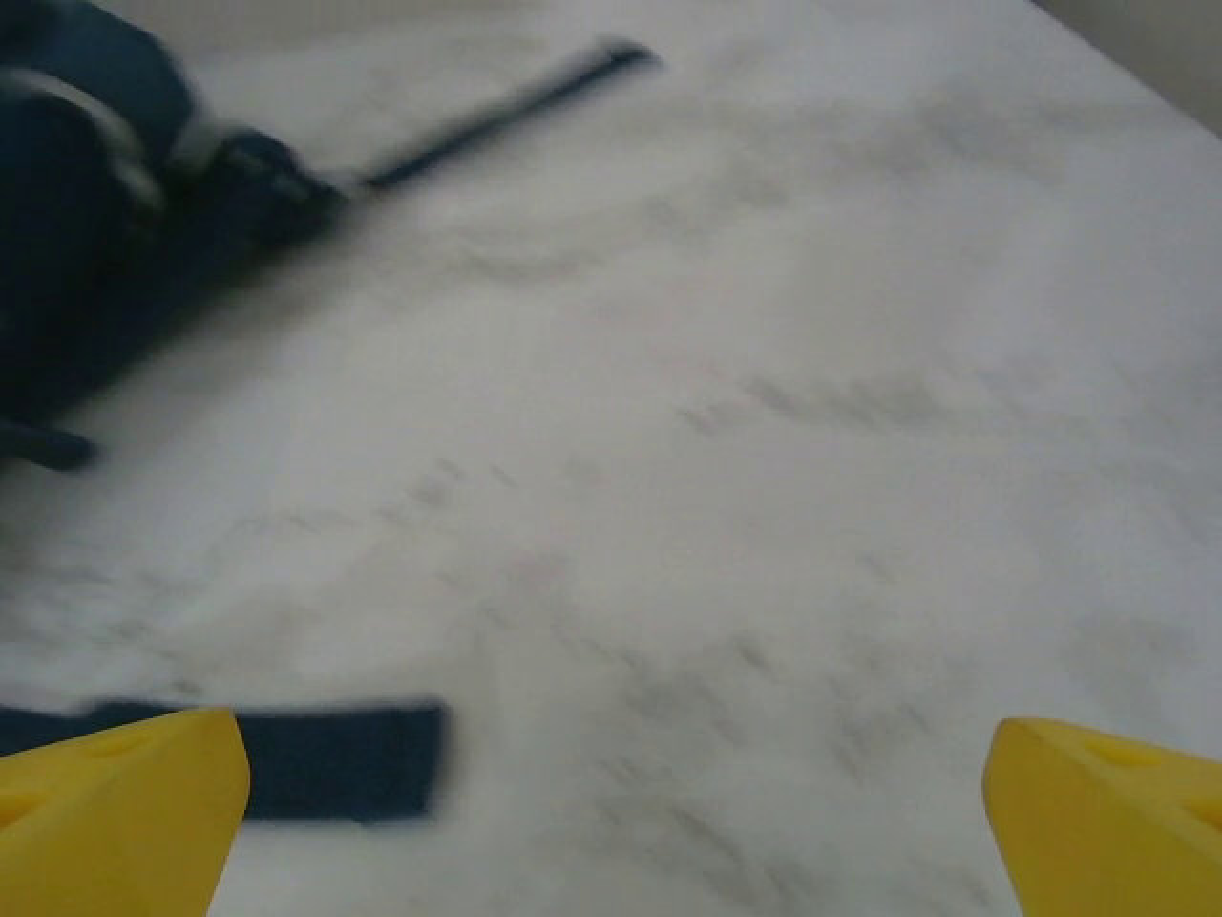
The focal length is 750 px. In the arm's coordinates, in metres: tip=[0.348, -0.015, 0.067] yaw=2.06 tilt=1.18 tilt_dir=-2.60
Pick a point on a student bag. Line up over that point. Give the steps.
Student bag: at (88, 211)
Spot straight below the gripper: (654, 873)
Offset right in the picture ≈ -0.168 m
Offset up in the picture ≈ 0.177 m
Picture right, in the arm's axes = (cos(yaw), sin(yaw)) = (cos(2.06), sin(2.06)) = (-0.470, 0.883)
Picture up, in the arm's axes = (-sin(yaw), cos(yaw)) = (-0.883, -0.470)
Move = offset right × picture right + offset up × picture up = -0.168 × (-0.470, 0.883) + 0.177 × (-0.883, -0.470) = (-0.077, -0.232) m
Target = tip + move = (0.348, -0.015) + (-0.077, -0.232) = (0.271, -0.247) m
Distance to move = √((-0.077)² + (-0.232)²) = 0.244 m
Lined up to begin with (within 0.02 m)? 0.244 ≥ 0.02, so no
